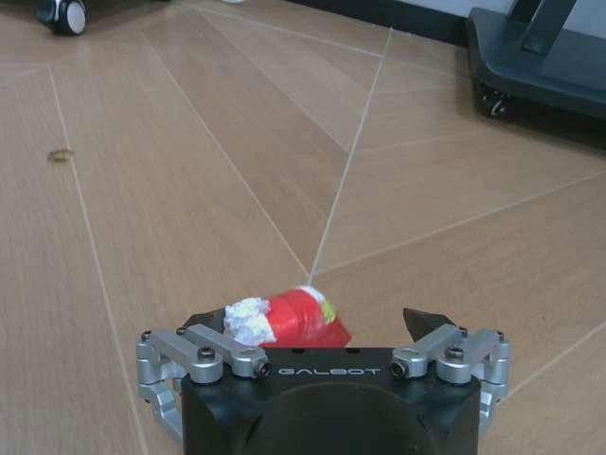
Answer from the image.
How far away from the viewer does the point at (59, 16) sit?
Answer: Around 51.2 cm.
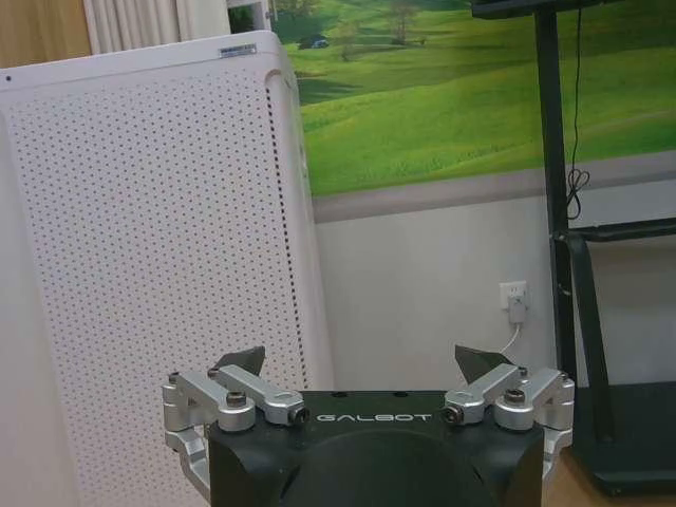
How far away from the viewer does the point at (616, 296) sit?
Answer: Around 128.3 cm.
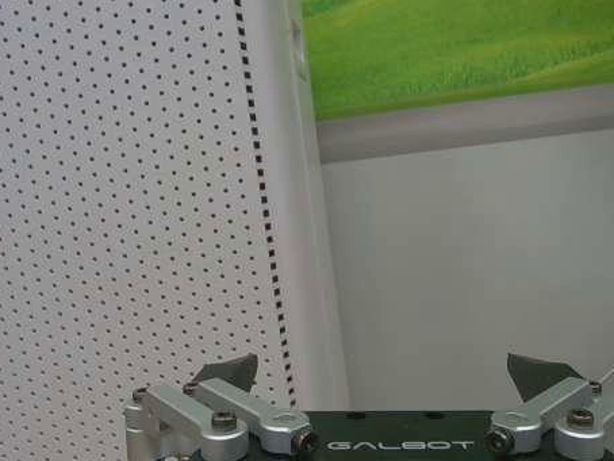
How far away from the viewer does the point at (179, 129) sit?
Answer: Around 54.9 cm.
